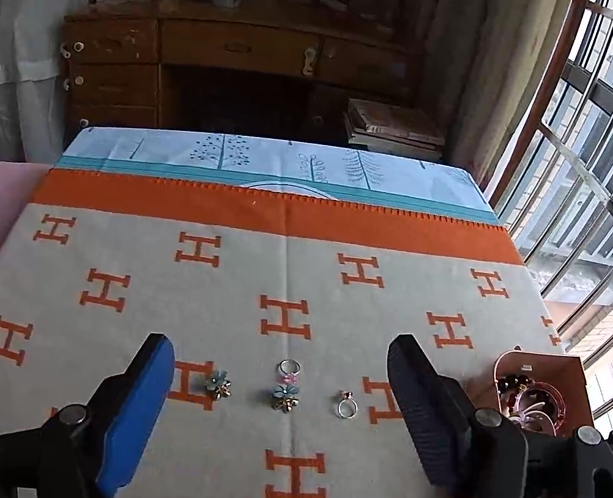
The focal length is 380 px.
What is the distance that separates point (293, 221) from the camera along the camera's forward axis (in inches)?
17.44

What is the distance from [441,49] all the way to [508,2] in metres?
0.421

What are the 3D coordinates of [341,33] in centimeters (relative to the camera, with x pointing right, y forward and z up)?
(11.9, 101.6, 65.7)

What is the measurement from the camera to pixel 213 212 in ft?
1.402

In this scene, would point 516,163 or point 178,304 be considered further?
point 516,163

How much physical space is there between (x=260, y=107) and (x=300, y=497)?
124.9 centimetres

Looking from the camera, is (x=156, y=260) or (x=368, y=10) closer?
(x=156, y=260)

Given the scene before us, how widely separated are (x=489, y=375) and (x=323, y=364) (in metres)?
0.149

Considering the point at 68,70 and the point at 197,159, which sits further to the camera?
the point at 68,70

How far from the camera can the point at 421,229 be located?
0.482m

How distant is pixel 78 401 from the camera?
9.58 inches

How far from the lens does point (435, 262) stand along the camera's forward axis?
442mm

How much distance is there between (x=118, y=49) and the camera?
38.21 inches

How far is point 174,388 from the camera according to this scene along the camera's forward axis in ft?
0.903

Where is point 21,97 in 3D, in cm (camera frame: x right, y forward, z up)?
(-95.5, 92.6, 51.8)

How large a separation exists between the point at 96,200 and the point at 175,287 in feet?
0.559

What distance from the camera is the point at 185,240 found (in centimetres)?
39.0

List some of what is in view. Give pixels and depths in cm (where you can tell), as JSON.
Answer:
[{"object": "wooden desk", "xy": [242, 56], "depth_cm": 103.6}, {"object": "pink-stone ring", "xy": [289, 368]}, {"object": "flower earring", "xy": [218, 385], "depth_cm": 28.2}, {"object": "silver ring", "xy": [346, 405]}]
